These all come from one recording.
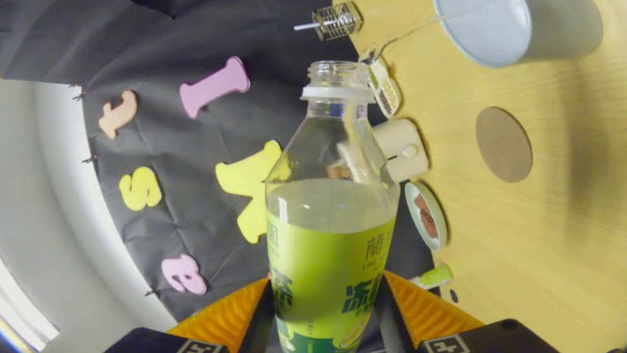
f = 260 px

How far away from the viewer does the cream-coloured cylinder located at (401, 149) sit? 49.1 cm
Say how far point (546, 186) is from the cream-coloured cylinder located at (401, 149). 29.9 cm
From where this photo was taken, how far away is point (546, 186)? 22.7 cm
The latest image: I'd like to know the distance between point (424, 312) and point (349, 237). 5.5 cm
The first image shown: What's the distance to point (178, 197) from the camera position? 97.3 cm
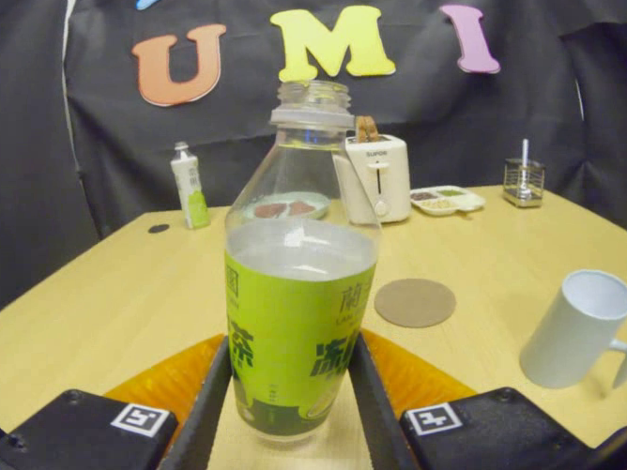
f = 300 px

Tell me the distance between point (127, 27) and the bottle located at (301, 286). 113.5 cm
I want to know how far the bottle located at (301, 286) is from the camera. 9.8 cm
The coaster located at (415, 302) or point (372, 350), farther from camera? The coaster located at (415, 302)
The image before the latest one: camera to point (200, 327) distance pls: 8.5 cm
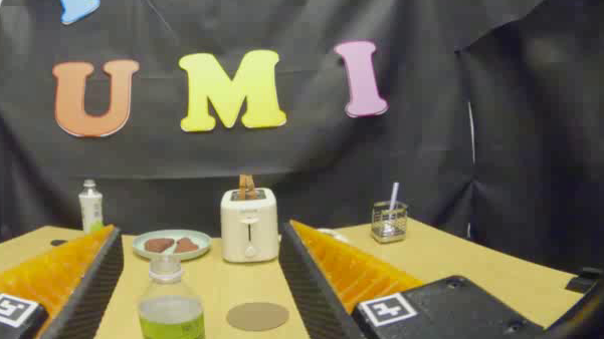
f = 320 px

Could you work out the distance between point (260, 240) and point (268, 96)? 56.4 cm
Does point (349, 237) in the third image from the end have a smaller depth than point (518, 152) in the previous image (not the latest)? Yes
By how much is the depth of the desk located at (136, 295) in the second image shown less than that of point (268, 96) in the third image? 65.1 cm
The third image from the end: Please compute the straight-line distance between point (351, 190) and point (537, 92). 26.5 cm
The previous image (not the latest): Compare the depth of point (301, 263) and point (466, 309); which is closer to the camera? Point (301, 263)
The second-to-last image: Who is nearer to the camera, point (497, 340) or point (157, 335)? Point (497, 340)
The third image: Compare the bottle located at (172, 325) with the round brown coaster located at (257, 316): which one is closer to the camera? The bottle
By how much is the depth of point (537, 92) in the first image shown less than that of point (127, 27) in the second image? 42.9 cm
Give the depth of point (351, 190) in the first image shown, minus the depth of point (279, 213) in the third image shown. -94.8 cm
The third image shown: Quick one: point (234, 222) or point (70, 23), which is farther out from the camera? Point (70, 23)
